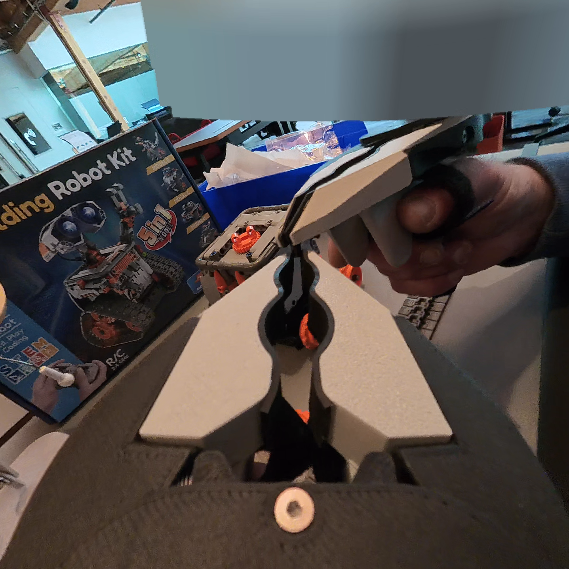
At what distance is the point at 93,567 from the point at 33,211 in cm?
39.6

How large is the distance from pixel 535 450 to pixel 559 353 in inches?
2.68

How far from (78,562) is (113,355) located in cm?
40.8

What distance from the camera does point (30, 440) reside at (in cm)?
37.7

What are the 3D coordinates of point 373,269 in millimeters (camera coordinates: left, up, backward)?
(-110, 18, -386)

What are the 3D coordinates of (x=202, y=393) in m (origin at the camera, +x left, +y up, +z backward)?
(0.018, -0.025, -0.073)

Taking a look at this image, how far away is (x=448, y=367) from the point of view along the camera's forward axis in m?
0.077

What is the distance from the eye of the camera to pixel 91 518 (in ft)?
0.172

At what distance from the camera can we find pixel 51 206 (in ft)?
1.160

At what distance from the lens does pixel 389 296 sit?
338 mm

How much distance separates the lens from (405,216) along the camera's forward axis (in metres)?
0.161

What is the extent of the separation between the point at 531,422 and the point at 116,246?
0.438m

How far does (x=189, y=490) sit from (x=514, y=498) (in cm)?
5.4

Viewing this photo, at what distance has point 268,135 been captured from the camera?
3.471 meters

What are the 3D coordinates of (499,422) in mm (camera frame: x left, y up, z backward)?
(-45, -28, -64)

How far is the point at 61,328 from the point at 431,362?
15.99 inches

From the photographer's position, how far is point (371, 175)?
139 mm

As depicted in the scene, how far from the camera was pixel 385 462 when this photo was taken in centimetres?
5.7
